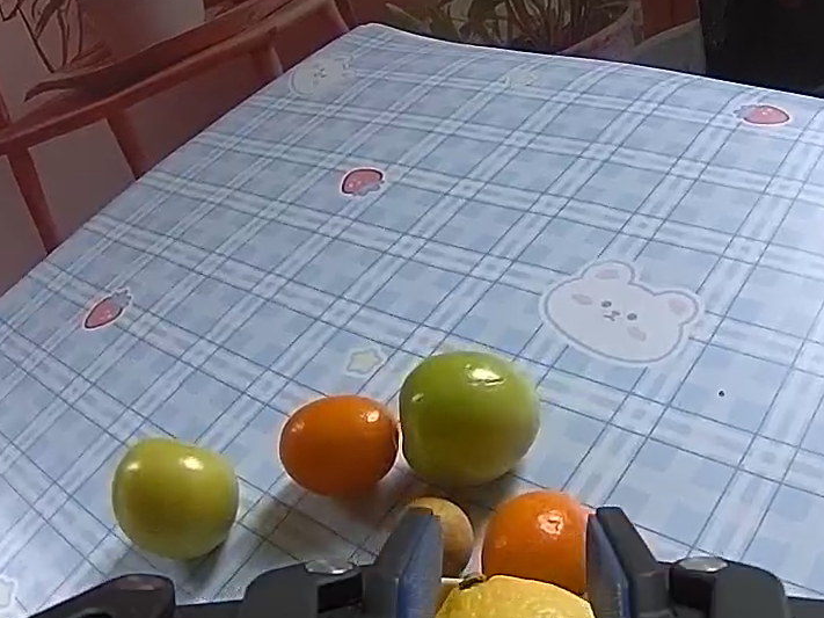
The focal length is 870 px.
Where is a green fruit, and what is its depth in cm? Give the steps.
Position in the image: (467, 405)
Edges: (400, 419), (538, 419)
Apparent size = 538 - 400 = 138 px
Actual size: about 4.7 cm
Depth = focal length * actual size / apparent size = 870 * 4.7 / 138 = 29.6 cm
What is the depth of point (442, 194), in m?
0.459
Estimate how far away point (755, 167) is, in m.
0.419
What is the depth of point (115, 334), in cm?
42.9
